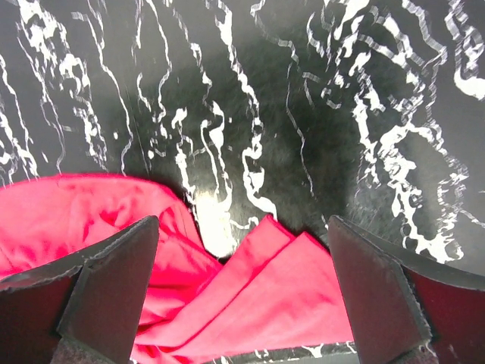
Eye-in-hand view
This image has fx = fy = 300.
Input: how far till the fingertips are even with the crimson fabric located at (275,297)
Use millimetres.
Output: 25
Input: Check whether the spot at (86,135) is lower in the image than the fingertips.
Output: no
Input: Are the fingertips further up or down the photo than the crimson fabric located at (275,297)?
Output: up
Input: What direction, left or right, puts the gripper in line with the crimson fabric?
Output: right
